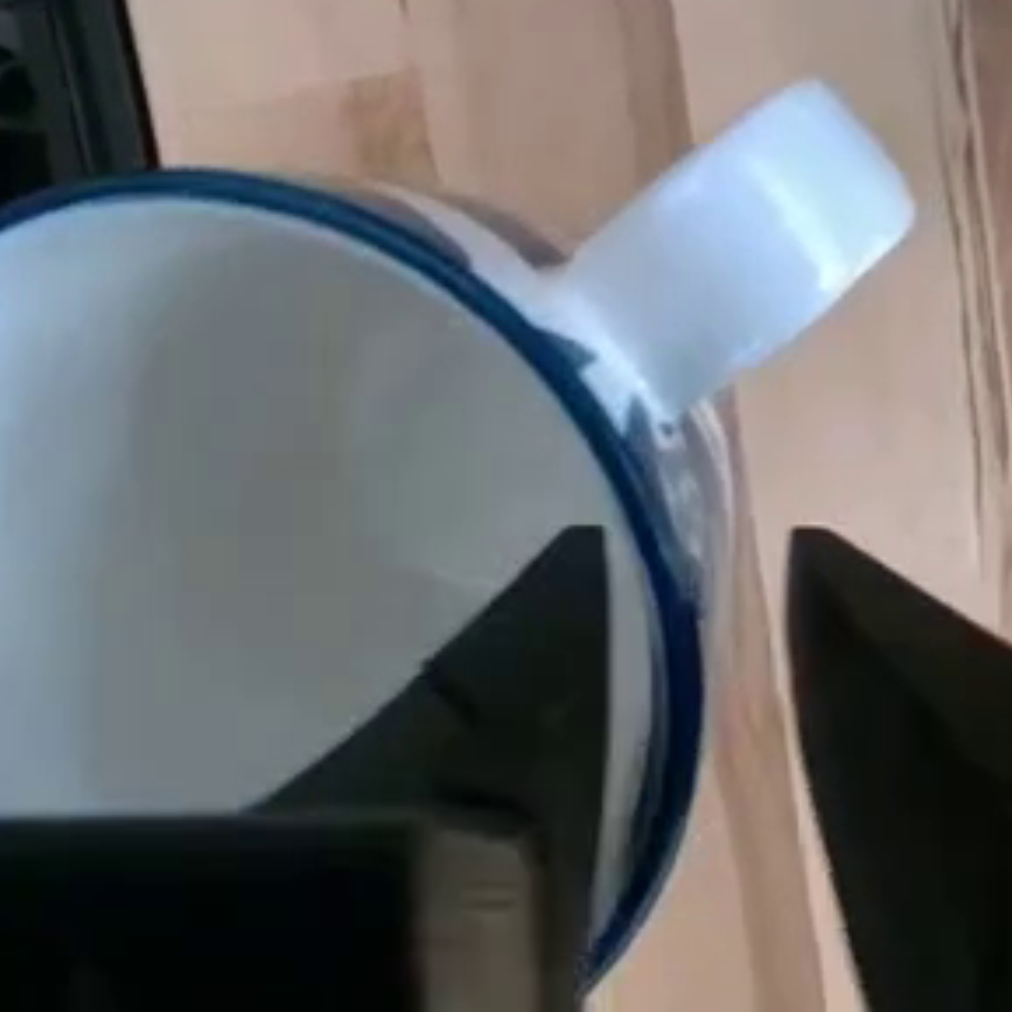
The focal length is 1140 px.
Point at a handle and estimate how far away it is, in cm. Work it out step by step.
Pixel: (758, 229)
Edge pixels: (613, 351), (872, 137)
Size in pixels = sqrt((872 - 613)**2 + (351 - 137)**2) = 336 px
Physical size ~ 2.8 cm
Distance from the camera = focal length * physical size / size in pixels = 1140 * 2.8 / 336 = 9.5 cm
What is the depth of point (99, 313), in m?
0.109
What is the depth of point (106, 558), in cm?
12.4
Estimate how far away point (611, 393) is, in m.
0.088
